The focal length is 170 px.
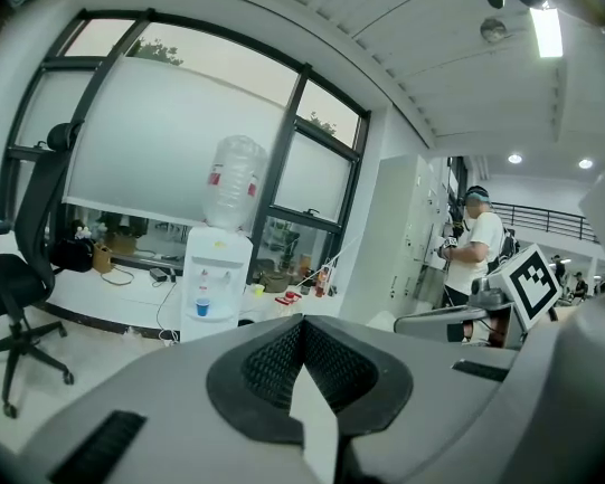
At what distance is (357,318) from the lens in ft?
4.839

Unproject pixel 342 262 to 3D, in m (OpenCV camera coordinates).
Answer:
(0.416, 0.209, 1.714)

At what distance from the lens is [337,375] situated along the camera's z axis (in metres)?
0.076

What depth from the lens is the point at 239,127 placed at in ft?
3.861

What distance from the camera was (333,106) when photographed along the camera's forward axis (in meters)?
1.584

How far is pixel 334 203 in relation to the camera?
1807 mm

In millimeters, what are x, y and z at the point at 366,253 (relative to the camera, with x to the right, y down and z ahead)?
(606, 108, 1550)

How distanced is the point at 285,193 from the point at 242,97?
94.1 centimetres

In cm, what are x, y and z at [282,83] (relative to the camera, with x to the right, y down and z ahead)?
(-19.2, -152.0, 124.4)

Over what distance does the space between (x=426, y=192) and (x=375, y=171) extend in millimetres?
556

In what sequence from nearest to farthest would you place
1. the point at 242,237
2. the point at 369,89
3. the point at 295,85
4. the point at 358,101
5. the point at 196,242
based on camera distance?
1. the point at 196,242
2. the point at 242,237
3. the point at 295,85
4. the point at 369,89
5. the point at 358,101

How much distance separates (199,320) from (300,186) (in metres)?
1.337

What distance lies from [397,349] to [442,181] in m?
3.779

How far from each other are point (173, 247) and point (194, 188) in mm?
555

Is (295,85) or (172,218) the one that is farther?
(295,85)

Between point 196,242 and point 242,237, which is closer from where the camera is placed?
point 196,242

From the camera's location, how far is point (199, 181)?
113.3 centimetres

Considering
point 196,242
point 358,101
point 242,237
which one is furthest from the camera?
point 358,101

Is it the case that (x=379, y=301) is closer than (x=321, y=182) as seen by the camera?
Yes

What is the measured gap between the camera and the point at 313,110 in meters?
1.477

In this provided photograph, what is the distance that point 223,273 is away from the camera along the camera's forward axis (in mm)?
785

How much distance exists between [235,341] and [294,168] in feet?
5.212

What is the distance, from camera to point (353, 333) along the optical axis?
8.4 centimetres
